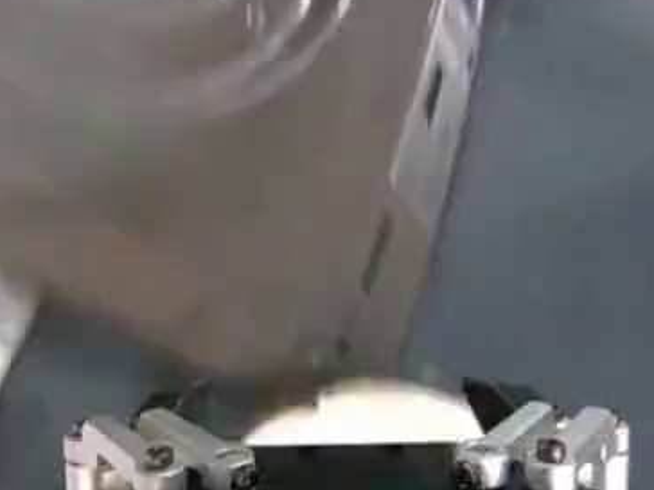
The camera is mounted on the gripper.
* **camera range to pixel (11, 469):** 84.9 centimeters.
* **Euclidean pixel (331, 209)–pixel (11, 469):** 68.5 centimeters.
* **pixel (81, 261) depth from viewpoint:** 34.2 centimeters.
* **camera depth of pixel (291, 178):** 46.1 centimeters.
